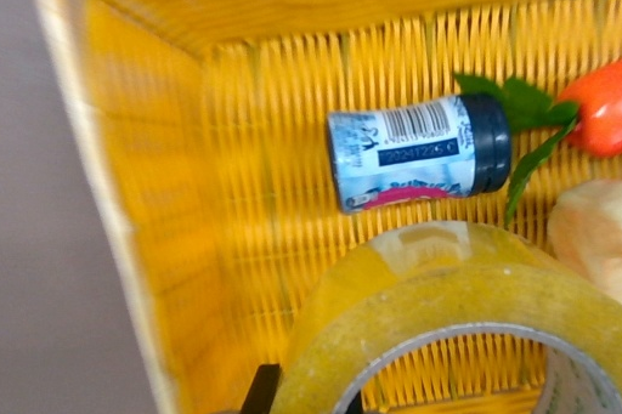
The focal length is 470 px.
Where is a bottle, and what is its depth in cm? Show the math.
Location: (442, 148)
Edges: (331, 163), (509, 139)
Size in pixels = sqrt((509 - 331)^2 + (163 - 139)^2) = 180 px
Real size: about 7.7 cm
Distance from the camera = focal length * real size / size in pixels = 470 * 7.7 / 180 = 20.1 cm
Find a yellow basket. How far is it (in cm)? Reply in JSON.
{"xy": [208, 46], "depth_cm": 22.8}
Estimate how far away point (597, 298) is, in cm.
11.1
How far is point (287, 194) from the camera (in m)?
0.249
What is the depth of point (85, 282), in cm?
26.2
